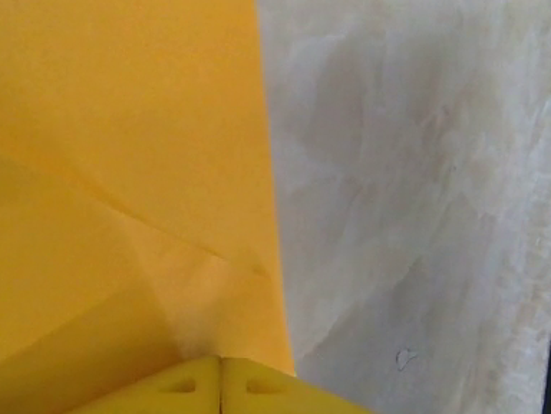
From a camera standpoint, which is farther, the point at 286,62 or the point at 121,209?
the point at 286,62

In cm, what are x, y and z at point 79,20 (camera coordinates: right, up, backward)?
(-2.3, 2.2, -6.5)

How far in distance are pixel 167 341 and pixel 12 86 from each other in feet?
0.149

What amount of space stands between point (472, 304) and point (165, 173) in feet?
0.566

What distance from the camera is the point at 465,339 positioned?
8.79 inches

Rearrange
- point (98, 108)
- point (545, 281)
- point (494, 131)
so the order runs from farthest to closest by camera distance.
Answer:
point (545, 281)
point (494, 131)
point (98, 108)

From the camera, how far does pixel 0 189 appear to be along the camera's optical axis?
6.0 centimetres

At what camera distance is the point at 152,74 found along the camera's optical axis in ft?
0.247

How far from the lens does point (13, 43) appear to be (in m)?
0.059

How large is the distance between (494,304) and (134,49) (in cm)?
21.6

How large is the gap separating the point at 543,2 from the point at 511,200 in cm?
7.9

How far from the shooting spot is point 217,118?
87 mm

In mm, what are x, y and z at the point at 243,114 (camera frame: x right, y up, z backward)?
(-5, 15, -92)

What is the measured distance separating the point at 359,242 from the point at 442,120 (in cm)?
5.2

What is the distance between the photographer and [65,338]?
0.072m

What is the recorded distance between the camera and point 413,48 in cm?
14.2

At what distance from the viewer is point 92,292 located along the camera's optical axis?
74 mm

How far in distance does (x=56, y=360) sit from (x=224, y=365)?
0.027m

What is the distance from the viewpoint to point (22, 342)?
67 millimetres

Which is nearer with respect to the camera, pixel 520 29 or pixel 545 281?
pixel 520 29

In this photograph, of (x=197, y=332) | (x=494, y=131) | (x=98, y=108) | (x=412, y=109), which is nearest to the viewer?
(x=98, y=108)

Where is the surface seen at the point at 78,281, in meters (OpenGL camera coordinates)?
(-0.026, -0.010, -0.072)
